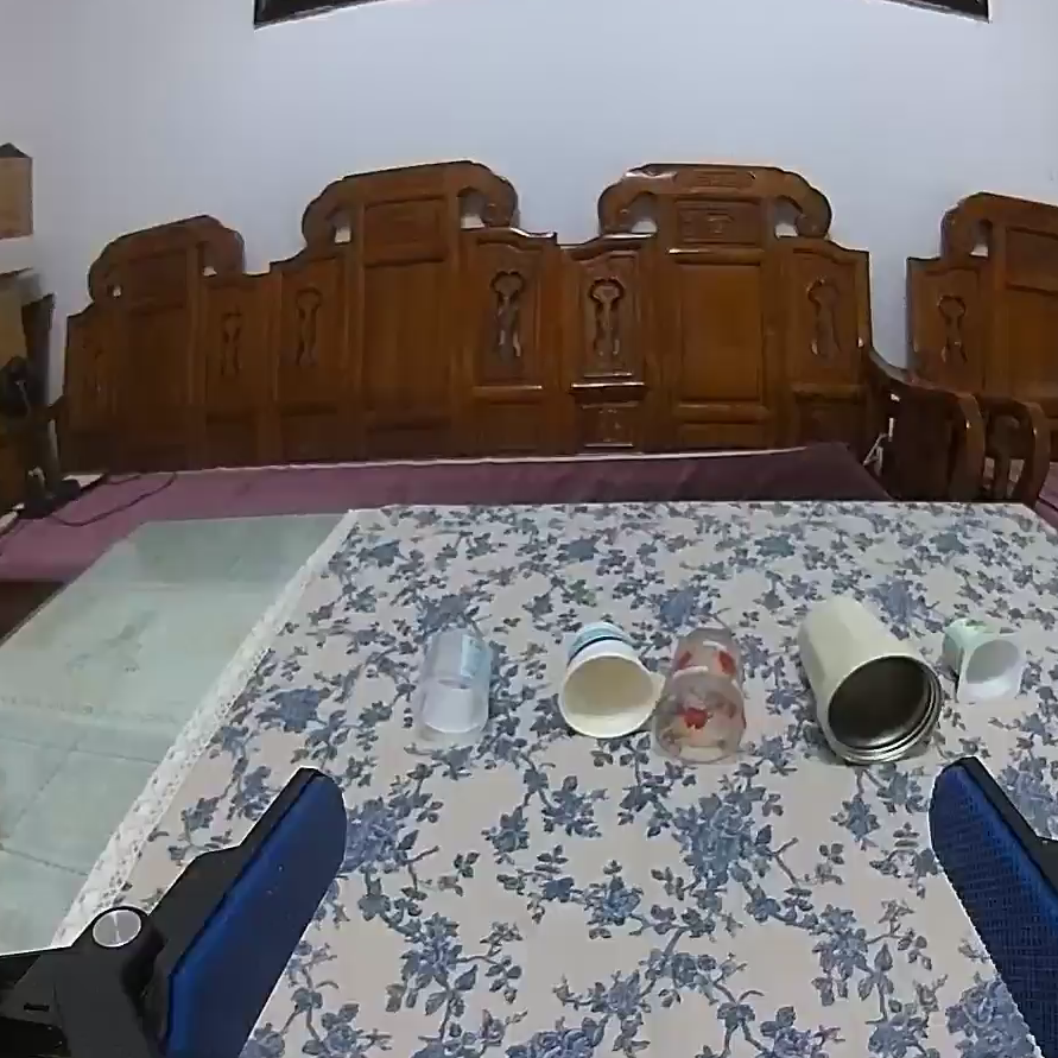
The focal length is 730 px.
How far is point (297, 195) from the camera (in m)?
1.481
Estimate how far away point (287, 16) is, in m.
1.274
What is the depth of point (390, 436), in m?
1.598
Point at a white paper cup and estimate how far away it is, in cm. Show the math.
Pixel: (604, 692)
Opposite edges: (564, 672), (660, 691)
Apparent span = √((660 − 564)² + (691 − 672)²) = 98 px
True span ≈ 7.2 cm
Distance from the camera = focal length × true span ÷ apparent span = 730 × 7.2 ÷ 98 = 53.6 cm
